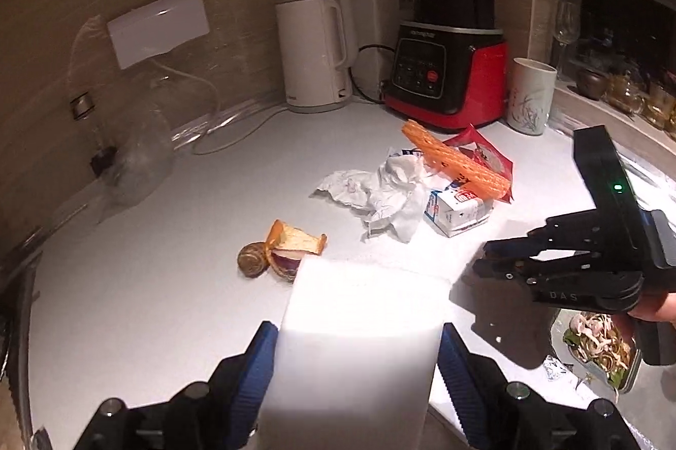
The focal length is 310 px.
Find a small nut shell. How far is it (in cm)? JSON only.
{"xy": [252, 262], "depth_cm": 29.5}
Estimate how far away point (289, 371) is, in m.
0.108
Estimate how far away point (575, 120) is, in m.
0.475
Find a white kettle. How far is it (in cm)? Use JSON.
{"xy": [317, 26], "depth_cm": 46.6}
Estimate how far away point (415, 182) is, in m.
0.320
